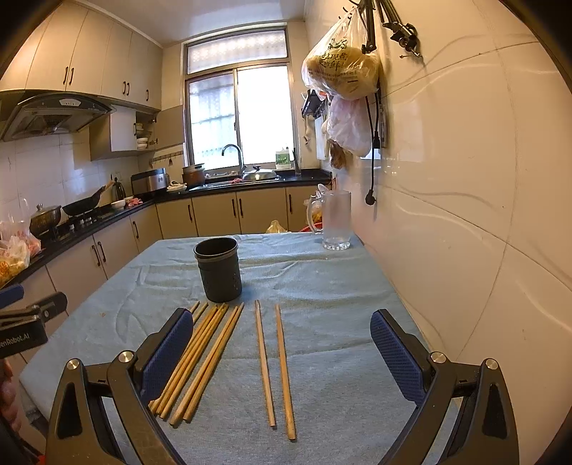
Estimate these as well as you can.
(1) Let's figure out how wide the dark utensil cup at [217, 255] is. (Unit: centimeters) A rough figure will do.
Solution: 7
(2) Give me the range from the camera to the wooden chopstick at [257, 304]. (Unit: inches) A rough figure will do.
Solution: 15
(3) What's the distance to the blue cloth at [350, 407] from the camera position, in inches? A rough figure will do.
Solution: 7
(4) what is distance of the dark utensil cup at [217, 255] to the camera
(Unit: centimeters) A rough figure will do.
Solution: 35
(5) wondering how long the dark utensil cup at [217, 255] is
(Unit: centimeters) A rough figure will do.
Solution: 12
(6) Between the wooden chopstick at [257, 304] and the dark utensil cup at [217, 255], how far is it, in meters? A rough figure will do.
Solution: 0.11
